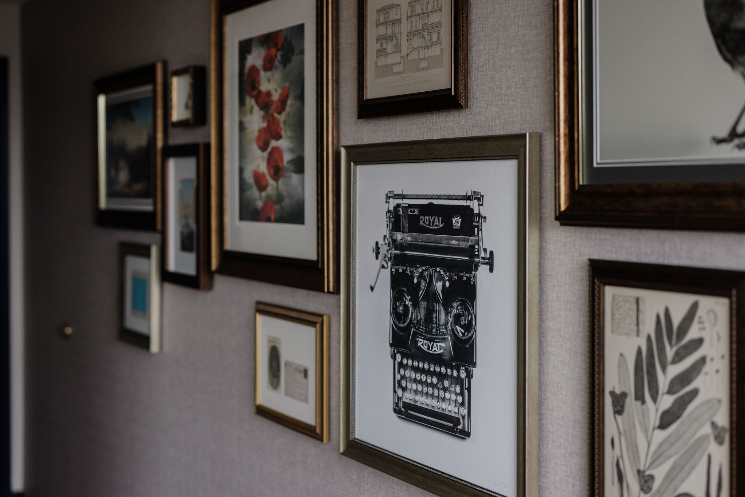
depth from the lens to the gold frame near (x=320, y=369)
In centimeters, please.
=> 202.9 cm
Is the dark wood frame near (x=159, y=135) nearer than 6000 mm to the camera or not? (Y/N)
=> Y
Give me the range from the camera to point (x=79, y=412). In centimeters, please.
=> 303.3 cm
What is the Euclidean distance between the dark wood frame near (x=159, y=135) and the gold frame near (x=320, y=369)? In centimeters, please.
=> 87.8 cm
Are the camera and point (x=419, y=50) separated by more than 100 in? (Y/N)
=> N
